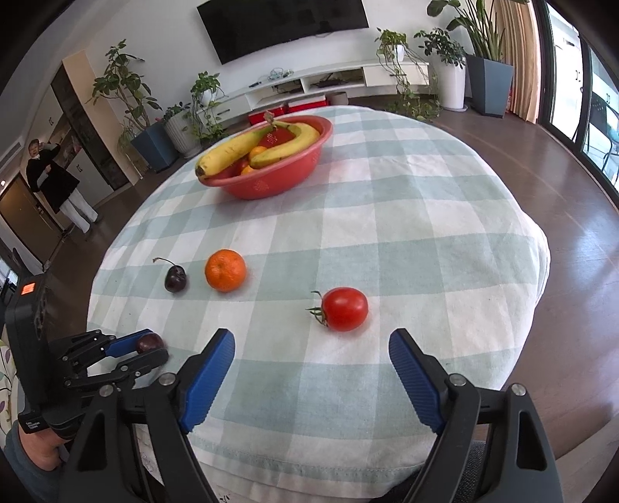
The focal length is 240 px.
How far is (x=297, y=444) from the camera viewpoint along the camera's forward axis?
4.93 inches

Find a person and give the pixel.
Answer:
(54, 182)

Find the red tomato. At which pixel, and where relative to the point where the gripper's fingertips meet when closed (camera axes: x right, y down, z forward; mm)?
[344, 308], offset (22, -10, 25)

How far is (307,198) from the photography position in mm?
271

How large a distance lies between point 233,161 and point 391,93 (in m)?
2.187

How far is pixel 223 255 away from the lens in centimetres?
20.6

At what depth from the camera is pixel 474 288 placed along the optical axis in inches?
6.17

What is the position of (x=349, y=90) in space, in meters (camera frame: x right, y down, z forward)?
(0.358, -1.617, 1.693)

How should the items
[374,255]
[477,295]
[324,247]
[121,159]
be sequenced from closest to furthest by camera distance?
[477,295], [374,255], [324,247], [121,159]

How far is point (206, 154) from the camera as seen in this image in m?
0.245

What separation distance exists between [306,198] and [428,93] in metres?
2.053

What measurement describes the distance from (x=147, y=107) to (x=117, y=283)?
8.490 ft

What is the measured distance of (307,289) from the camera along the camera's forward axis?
0.200 m

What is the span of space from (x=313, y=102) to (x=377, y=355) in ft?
6.956

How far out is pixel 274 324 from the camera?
0.618 feet

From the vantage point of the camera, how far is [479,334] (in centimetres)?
13.5

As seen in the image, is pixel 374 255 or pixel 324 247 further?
pixel 324 247

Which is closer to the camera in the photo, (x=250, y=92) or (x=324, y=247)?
(x=324, y=247)

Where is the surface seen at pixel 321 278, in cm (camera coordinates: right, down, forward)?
(1.0, 0.8, 20.3)
